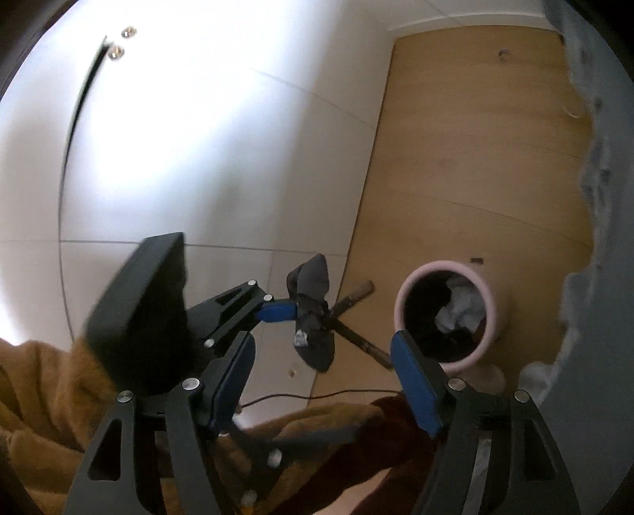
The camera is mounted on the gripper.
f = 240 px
viewer distance to point [165, 354]:
10.7cm.
viewer distance to the white wall at [167, 131]:
33.9cm.
viewer distance to the pink bin at [448, 313]:
40.6cm.
viewer distance to point [403, 198]:
57.8cm.
viewer distance to point [187, 366]:
12.8cm.
viewer distance to point [365, 228]:
67.8cm.
nearest pick (point [389, 122], point [190, 136]):
Point [190, 136].
